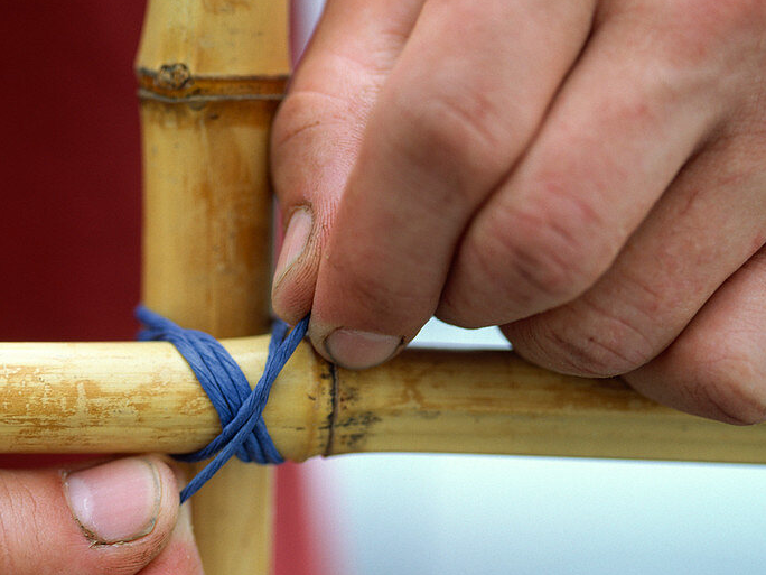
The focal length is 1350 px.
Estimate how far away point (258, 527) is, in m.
0.226
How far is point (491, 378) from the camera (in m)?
0.203
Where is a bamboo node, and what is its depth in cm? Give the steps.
Pixel: (206, 86)
Opposite edges: (139, 83), (283, 89)
Size in the image = sqrt((283 - 139)^2 + (89 - 83)^2) = 144 px
Actual size: about 2.2 cm
Depth = focal length * actual size / size in the image = 1350 * 2.2 / 144 = 20.6 cm
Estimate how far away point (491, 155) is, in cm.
16.2
